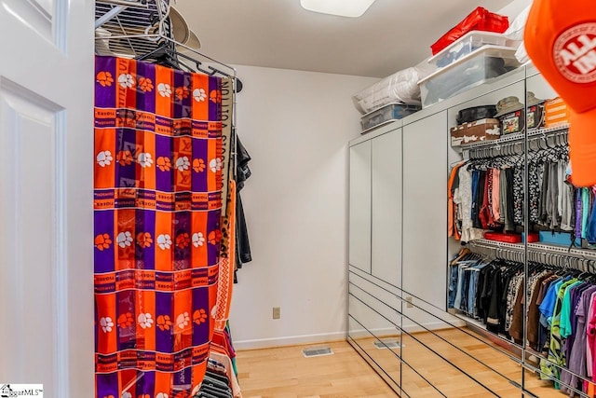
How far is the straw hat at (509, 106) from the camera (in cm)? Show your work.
Edges: (496, 109), (522, 101)
Real size ≈ 12.6 cm
Size in the image = √((522 - 496)² + (109 - 101)²) = 27 px
Focal length ≈ 330 px
Depth = focal length × real size / size in the image = 330 × 12.6 / 27 = 154.0 cm
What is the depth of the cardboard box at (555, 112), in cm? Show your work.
Edges: (555, 97), (555, 127)
Real size ≈ 11.7 cm
Size in the image = 127 - 97 = 30 px
Depth = focal length × real size / size in the image = 330 × 11.7 / 30 = 128.7 cm
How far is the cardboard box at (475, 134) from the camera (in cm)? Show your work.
Edges: (450, 136), (499, 127)
Real size ≈ 26.8 cm
Size in the image = √((499 - 450)² + (136 - 127)²) = 50 px
Depth = focal length × real size / size in the image = 330 × 26.8 / 50 = 176.9 cm
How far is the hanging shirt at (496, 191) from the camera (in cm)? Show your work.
Edges: (496, 168), (495, 221)
Real size ≈ 26.9 cm
Size in the image = √((496 - 495)² + (221 - 168)²) = 53 px
Depth = focal length × real size / size in the image = 330 × 26.9 / 53 = 167.5 cm
